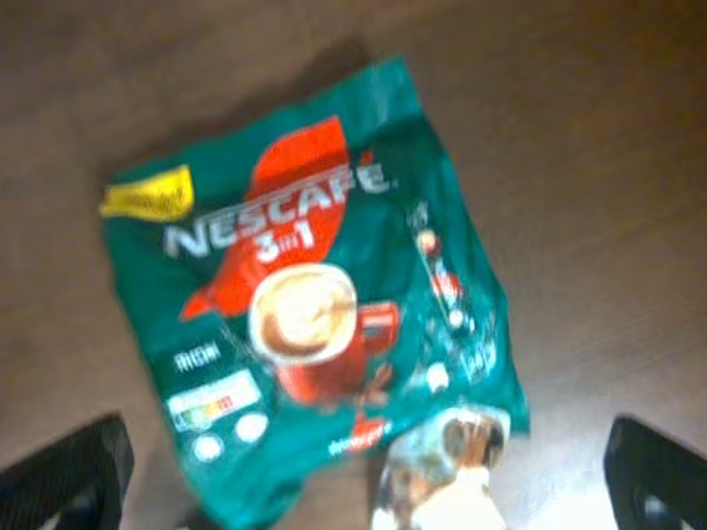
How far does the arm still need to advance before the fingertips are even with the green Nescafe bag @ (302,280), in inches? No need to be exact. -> 6
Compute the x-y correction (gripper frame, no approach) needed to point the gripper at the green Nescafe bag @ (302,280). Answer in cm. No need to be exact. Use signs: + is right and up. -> [-4, -4]
